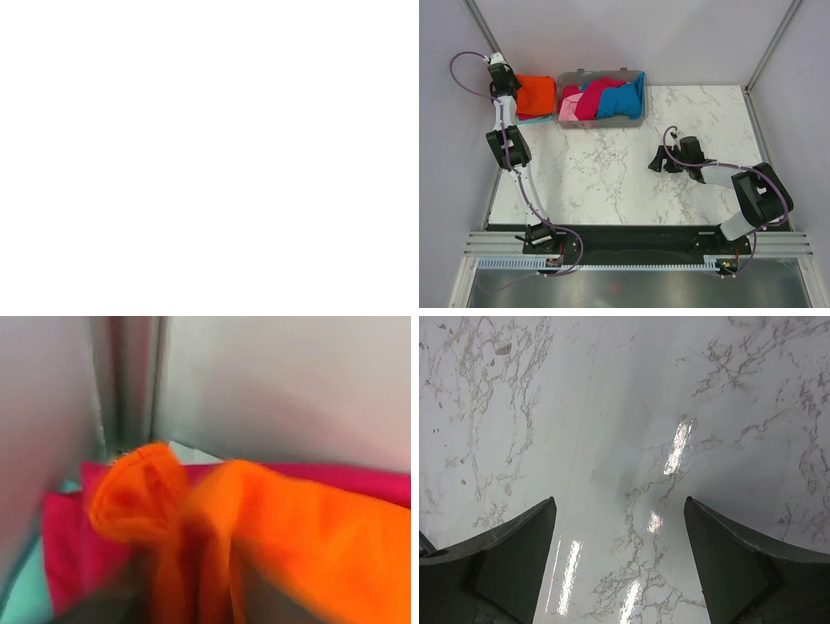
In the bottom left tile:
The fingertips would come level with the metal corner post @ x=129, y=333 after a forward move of 11 centimeters.
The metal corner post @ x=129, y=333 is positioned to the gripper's left.
